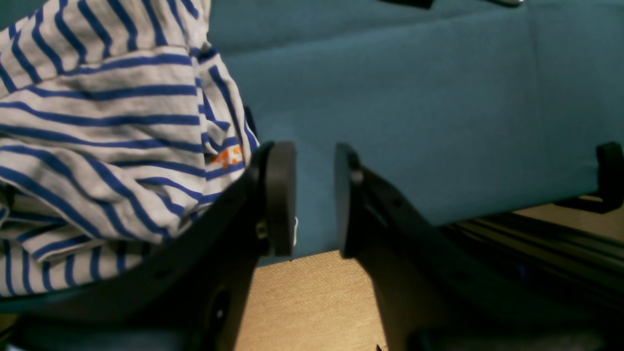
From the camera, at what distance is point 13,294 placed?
183mm

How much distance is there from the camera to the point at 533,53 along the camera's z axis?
0.753 feet

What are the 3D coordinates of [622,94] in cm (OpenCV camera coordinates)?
(28.9, -7.5, 24.3)

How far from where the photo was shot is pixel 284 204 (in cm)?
8.7

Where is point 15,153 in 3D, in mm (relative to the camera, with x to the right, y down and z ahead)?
(-177, -13, 157)

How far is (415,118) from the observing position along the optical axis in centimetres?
21.8

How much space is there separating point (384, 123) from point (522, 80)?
0.131 metres

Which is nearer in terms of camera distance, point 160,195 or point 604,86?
point 160,195

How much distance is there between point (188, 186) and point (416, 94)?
188mm

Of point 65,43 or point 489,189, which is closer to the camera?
point 65,43

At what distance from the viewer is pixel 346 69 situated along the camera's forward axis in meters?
0.208

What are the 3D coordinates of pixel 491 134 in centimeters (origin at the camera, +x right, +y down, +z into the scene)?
(15.4, -3.5, 22.7)

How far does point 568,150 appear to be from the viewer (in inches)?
9.36

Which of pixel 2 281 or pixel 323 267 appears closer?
pixel 2 281

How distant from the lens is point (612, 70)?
24.0cm

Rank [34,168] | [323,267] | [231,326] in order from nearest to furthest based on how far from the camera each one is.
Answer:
[231,326]
[34,168]
[323,267]

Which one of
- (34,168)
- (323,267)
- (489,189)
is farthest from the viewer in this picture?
(323,267)

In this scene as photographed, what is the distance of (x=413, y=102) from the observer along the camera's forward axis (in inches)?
8.54

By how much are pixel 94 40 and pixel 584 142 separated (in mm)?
397

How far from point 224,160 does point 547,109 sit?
27.8 centimetres

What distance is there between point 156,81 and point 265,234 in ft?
0.448

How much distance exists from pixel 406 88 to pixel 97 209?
23.6 cm

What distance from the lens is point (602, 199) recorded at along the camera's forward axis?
24.4 centimetres
